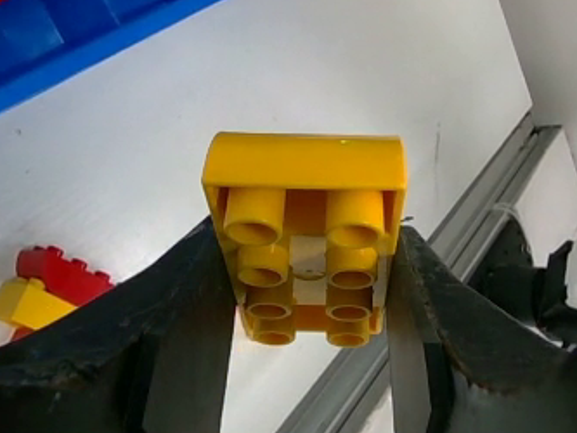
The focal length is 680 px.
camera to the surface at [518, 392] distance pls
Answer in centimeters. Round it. 4 cm.
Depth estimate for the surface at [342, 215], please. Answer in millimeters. 105 mm.
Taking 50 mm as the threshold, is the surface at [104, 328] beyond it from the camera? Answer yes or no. Yes.
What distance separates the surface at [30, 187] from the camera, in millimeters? 393 mm.
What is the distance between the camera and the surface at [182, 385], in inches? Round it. 4 in.
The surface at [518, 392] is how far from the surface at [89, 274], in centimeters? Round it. 37 cm.
